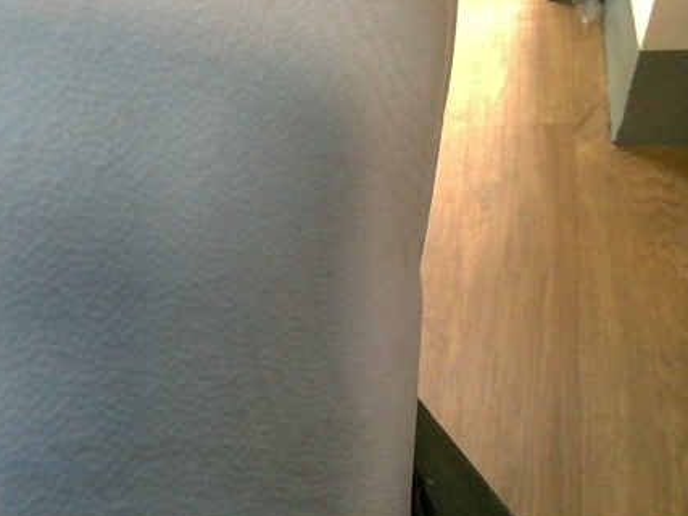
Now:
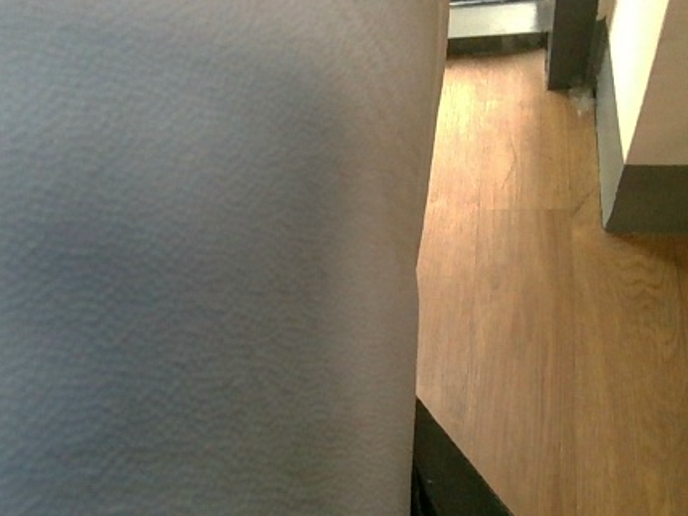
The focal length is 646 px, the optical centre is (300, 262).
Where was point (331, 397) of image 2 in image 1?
moved
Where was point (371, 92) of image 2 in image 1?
moved
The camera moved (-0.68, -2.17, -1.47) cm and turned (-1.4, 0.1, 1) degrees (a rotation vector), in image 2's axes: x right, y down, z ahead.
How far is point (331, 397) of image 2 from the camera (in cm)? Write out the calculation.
In image 1: it moved, so can't triangulate
Depth by eye ~ 6.8 cm
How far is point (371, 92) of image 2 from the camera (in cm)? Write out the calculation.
In image 1: it moved, so can't triangulate
Depth by eye ~ 7.0 cm
